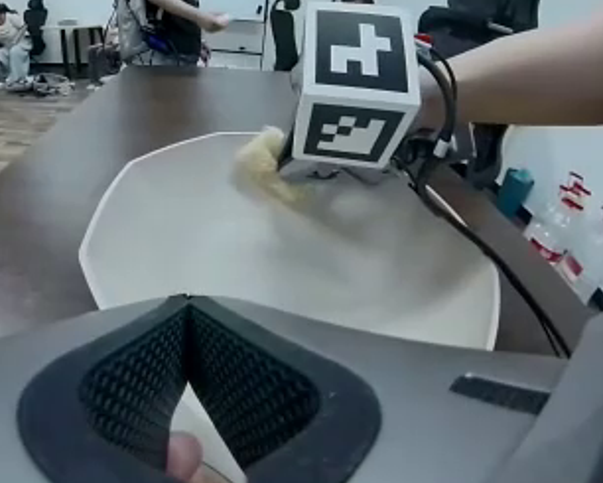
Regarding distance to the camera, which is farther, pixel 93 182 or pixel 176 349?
pixel 93 182

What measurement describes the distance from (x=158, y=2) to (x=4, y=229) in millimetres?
1101

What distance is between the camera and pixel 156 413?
0.095 metres

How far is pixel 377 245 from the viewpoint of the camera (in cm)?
34.0

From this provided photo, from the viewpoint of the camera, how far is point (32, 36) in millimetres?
2417

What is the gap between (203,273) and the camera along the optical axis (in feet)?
0.921

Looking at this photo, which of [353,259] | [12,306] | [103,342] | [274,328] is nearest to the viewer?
[103,342]

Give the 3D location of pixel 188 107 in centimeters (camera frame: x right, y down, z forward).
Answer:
(-25.8, -31.8, 62.9)

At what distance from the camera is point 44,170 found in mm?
327

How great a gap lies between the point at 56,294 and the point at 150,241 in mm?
111

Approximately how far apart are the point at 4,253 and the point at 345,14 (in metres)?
0.384

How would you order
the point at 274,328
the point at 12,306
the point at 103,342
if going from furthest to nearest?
1. the point at 12,306
2. the point at 274,328
3. the point at 103,342

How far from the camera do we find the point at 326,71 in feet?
0.504

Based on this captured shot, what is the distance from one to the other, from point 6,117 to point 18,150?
0.923 metres

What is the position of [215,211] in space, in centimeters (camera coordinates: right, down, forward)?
(-9.1, -3.0, 31.6)

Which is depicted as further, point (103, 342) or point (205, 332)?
point (205, 332)

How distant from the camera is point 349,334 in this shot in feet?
0.309

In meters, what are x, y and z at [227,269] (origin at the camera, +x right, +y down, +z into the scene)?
(-0.070, 0.029, 0.296)

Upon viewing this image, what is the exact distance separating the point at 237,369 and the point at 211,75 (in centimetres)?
104.1

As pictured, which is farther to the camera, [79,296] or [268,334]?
[79,296]

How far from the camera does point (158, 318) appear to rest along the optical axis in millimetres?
90

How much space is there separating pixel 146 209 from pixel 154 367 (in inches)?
7.46

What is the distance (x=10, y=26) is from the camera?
78.69 inches
